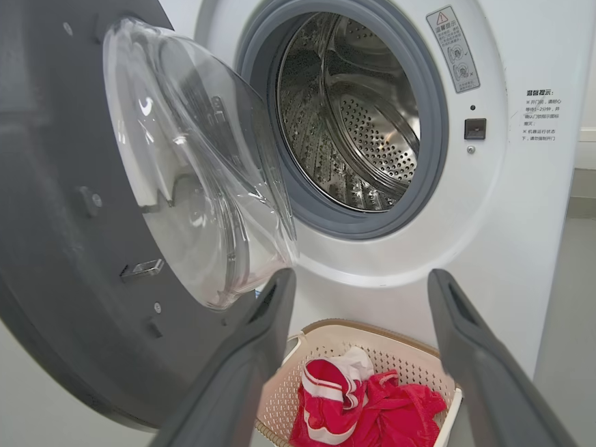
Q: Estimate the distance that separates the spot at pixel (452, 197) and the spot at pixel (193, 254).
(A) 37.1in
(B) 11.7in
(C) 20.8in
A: B
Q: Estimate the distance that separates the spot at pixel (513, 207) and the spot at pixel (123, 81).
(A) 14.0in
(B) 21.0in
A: A
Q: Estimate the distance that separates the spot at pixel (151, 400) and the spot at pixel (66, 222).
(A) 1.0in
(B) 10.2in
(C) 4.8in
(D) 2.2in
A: C
